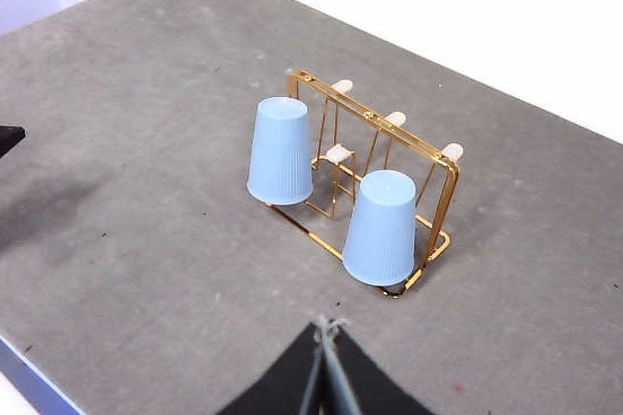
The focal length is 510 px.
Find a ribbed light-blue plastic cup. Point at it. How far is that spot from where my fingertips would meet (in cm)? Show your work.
Where the fingertips would meet: pixel (327, 334), depth ≈ 13.4 cm
Ribbed light-blue plastic cup: pixel (280, 165), depth ≈ 54.5 cm
Ahead = object depth - fingertip depth = 54.5 - 13.4 = 41.1 cm
Right of the fingertips ≈ -5.1 cm
Down from the fingertips ≈ -10.2 cm
Distance = √(ahead² + right² + down²) = √(41.1² + (-5.1)² + (-10.2)²) = 42.7 cm
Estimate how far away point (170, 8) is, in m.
0.948
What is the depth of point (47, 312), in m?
0.553
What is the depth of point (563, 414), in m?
0.523
